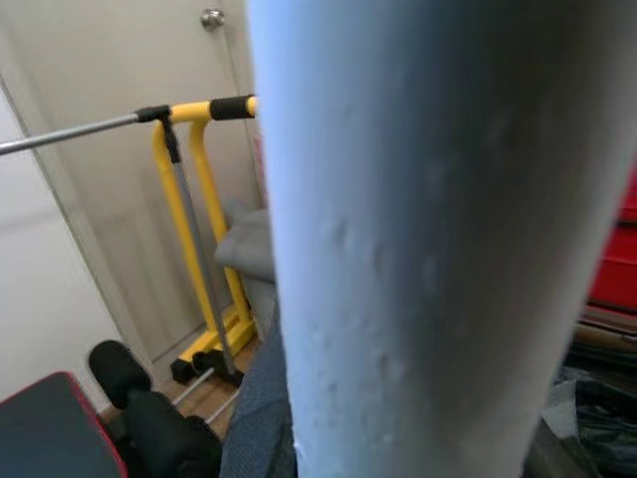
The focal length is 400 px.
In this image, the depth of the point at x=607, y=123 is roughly 6.2 cm.
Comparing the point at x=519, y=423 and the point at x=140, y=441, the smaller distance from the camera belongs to the point at x=519, y=423.
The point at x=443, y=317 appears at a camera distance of 6.8 cm.
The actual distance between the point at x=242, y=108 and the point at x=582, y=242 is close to 79.1 cm.
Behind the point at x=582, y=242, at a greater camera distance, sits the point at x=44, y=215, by 79.3 cm.
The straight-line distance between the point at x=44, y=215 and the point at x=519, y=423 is 100.8 cm.
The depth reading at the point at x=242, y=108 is 79.4 cm.
